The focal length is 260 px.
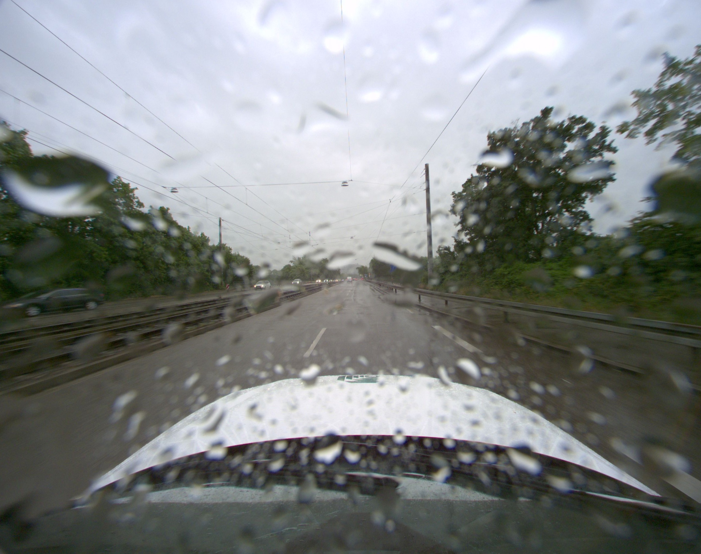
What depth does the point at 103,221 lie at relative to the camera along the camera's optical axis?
2370 centimetres

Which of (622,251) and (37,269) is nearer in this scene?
(622,251)

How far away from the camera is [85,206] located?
21.8 meters

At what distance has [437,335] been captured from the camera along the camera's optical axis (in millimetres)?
6743

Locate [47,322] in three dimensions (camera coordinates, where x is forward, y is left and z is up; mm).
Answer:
(9210, 10816, -1634)

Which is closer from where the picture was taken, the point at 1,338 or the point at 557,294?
the point at 1,338

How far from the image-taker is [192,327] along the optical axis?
24.1 feet

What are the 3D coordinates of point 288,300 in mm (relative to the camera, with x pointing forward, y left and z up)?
(16845, 4281, -1560)

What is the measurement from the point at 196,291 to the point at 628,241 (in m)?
42.2

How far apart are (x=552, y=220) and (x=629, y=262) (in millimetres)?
9477

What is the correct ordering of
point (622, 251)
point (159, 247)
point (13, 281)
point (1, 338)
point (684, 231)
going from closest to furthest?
point (1, 338), point (684, 231), point (622, 251), point (13, 281), point (159, 247)

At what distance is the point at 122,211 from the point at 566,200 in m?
36.2

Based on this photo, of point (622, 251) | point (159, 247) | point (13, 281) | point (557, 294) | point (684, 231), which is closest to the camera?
point (684, 231)

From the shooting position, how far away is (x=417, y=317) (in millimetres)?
9628

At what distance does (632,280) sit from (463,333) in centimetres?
578

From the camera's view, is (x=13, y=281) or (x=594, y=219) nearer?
(x=594, y=219)

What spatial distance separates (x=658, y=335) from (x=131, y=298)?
3499 cm

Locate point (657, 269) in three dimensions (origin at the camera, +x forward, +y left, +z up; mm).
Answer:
(7359, -8468, 174)

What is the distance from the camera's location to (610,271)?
8425 millimetres

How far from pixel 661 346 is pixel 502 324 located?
3.06 meters

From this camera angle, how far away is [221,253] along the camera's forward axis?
45.7m

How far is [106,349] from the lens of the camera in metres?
5.38

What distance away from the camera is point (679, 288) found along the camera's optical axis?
6608 mm
